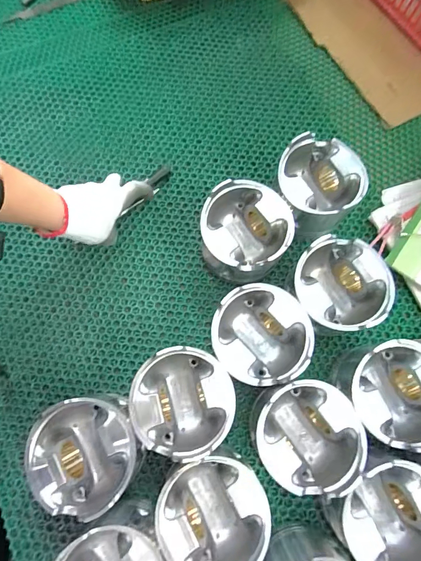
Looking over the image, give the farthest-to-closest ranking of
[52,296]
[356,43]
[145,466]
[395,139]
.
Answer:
[356,43] → [395,139] → [52,296] → [145,466]

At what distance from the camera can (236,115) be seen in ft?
1.86

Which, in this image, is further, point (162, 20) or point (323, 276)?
point (162, 20)

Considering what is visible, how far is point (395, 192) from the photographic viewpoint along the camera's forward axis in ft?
1.72

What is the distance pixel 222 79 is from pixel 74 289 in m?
0.42

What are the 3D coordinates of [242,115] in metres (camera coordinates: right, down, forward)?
(0.051, -0.266, 0.566)

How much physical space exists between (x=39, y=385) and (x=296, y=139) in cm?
45.9

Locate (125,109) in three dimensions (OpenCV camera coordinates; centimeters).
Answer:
(-13.8, -27.7, 56.8)

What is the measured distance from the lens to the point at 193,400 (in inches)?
16.74

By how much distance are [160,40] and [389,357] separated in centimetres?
60.4

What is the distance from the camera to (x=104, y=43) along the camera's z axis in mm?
592

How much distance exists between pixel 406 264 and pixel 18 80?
2.141 feet

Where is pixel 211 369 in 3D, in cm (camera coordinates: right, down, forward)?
(0.1, 9.8, 38.9)

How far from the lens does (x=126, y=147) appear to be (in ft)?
1.80

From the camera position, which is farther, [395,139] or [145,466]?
[395,139]

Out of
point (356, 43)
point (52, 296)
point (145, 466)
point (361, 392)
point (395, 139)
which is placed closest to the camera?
point (361, 392)

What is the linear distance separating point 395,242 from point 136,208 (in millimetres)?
367

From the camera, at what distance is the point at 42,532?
0.42 m

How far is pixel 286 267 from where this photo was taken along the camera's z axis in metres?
0.51

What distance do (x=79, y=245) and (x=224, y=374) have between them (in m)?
0.28

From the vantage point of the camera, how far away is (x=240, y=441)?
17.62 inches

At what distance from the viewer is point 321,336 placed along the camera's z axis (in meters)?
0.48
